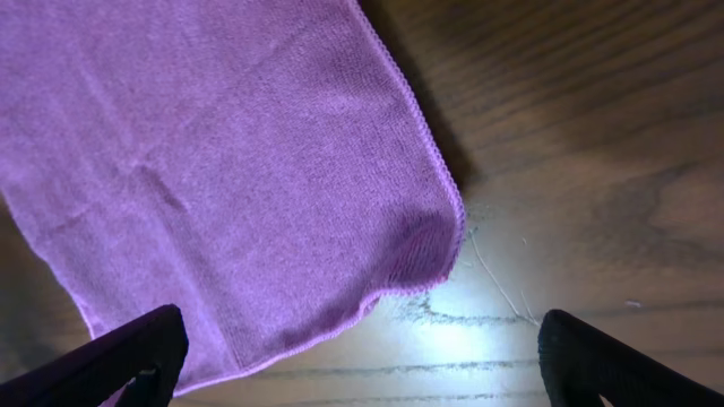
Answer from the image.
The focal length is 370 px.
the purple cloth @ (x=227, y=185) depth (from camera) (millimeters) = 205
side shift to align with the purple cloth (millimeters; positive means left) = +74
